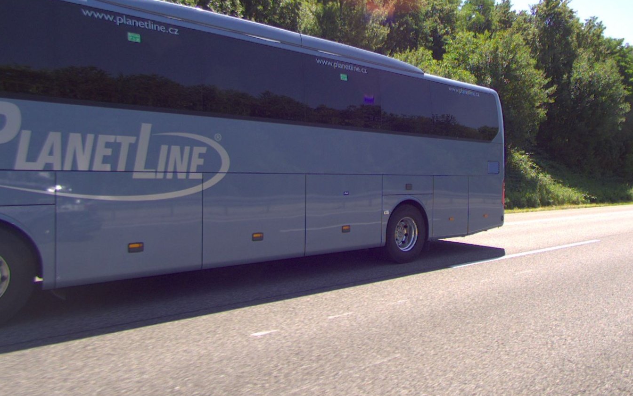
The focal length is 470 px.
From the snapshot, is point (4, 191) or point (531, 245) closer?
point (4, 191)

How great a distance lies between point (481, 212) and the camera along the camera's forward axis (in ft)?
31.5

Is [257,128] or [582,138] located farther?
[582,138]

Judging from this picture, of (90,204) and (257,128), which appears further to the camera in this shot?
(257,128)

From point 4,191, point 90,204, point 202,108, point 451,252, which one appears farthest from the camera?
point 451,252

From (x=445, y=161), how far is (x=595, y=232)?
648cm

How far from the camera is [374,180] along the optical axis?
7.76m

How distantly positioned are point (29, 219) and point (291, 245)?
3.15m

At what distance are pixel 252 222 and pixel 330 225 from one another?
1351 millimetres

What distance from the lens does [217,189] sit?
6.18m

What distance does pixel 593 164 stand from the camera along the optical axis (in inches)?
1440

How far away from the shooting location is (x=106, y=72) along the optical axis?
5.40 m

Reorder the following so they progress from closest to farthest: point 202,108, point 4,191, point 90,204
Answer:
point 4,191, point 90,204, point 202,108

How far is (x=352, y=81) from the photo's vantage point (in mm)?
7542

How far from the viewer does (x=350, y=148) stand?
745cm

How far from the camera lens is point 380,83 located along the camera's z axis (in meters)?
8.00

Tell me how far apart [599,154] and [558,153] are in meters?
4.85

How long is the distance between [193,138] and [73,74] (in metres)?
1.42

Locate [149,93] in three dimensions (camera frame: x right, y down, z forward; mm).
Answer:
(-1978, -1194, 5717)

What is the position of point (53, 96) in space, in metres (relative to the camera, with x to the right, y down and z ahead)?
(-2.67, -1.00, 5.00)

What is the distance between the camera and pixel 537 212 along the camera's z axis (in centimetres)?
2024

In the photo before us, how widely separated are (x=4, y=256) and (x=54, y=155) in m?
1.05

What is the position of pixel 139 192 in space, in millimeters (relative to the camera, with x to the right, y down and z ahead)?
(-2106, -69, 5811)
